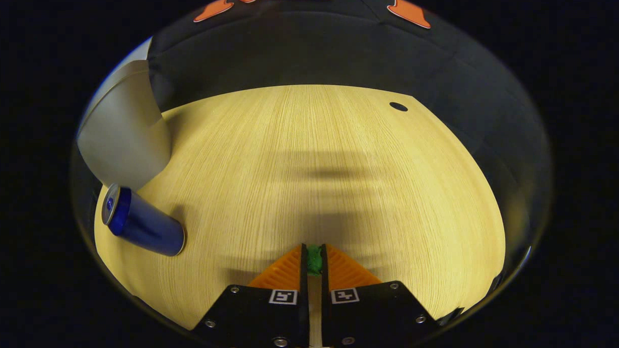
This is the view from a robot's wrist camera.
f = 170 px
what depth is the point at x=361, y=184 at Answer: 22.1 centimetres
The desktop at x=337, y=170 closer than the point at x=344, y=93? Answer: yes
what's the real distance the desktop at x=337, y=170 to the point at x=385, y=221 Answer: 10.7 centimetres
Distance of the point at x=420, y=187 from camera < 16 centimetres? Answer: no
